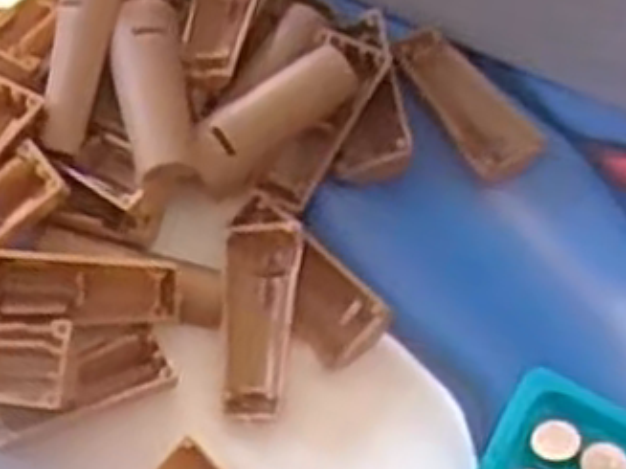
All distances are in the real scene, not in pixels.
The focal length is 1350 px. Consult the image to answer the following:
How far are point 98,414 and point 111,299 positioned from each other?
1.16 inches

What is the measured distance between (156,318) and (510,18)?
0.128m

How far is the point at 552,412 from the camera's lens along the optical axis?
1.107 ft

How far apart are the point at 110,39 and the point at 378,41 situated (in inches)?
3.01

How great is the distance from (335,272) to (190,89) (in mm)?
66

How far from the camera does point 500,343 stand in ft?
1.164

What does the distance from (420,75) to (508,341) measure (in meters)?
0.079

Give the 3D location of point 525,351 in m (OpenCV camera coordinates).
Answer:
(0.053, 0.030, 0.353)

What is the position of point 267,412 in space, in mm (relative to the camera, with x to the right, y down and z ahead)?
(-12, 45, 338)

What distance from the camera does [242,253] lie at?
349mm

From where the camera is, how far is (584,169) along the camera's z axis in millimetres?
374

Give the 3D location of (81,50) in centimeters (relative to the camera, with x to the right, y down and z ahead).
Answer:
(-6.2, -4.9, 35.6)

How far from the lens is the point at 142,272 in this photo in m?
0.337

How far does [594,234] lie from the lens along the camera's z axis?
369mm

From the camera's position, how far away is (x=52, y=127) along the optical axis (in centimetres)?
35.6

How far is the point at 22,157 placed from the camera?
0.344 meters

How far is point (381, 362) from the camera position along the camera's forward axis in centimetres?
35.0
